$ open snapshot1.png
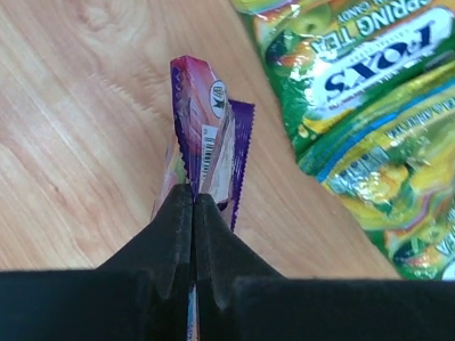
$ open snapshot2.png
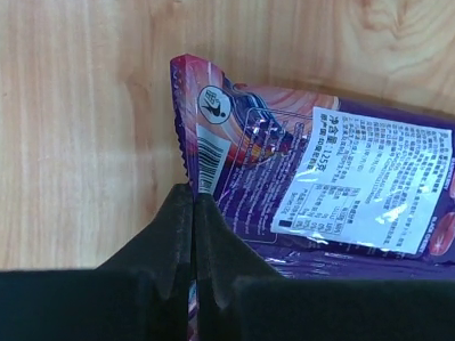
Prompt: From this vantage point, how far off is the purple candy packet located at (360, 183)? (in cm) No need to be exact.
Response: I'd say 16 centimetres.

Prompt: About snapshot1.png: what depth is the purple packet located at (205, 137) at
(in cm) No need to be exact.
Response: Depth: 14 centimetres.

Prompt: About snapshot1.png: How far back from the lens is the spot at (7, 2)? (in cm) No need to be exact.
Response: 25 centimetres.

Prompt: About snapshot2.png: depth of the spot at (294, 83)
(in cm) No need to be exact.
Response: It's about 17 centimetres away.

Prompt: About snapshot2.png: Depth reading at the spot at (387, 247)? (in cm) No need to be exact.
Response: 17 centimetres or so.

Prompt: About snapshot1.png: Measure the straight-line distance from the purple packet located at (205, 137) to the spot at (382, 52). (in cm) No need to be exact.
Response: Just about 18 centimetres.

